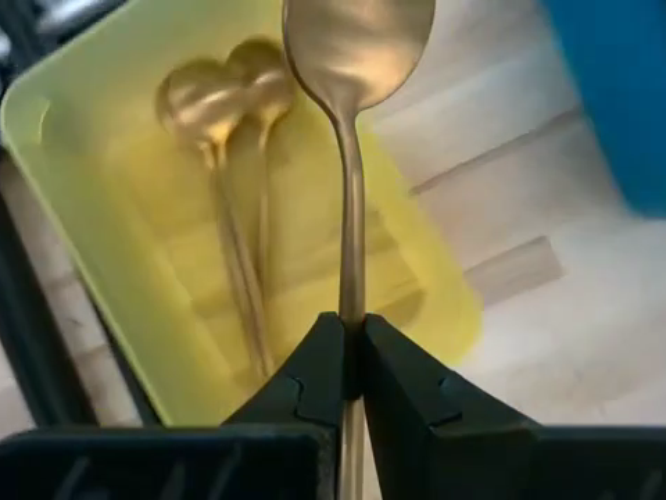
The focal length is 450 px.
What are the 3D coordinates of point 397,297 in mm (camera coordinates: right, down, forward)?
(33, 25, 233)

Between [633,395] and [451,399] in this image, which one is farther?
[633,395]

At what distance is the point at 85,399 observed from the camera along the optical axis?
23.7 centimetres

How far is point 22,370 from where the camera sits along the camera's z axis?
22.4 cm

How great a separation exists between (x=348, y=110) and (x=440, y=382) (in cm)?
6.4

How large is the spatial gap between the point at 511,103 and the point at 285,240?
0.13 m

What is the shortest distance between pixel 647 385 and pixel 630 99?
0.14 metres

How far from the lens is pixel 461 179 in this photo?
231 millimetres

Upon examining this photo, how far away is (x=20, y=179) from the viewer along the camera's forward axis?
0.24 meters

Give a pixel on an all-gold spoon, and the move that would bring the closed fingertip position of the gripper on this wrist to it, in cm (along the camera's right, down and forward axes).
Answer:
(351, 165), offset (0.0, -4.0, -0.3)

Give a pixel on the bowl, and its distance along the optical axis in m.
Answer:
[175, 250], 0.239 m

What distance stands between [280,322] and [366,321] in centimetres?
14.2

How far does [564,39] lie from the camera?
0.726 ft

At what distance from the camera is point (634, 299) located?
8.97 inches

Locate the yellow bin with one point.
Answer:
(113, 181)

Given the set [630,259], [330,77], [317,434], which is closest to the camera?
[317,434]

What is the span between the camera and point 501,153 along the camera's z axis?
23.0 cm

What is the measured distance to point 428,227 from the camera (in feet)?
0.76

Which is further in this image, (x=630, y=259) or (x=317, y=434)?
(x=630, y=259)

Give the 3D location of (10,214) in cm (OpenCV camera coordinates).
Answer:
(-18.0, -2.0, 24.0)
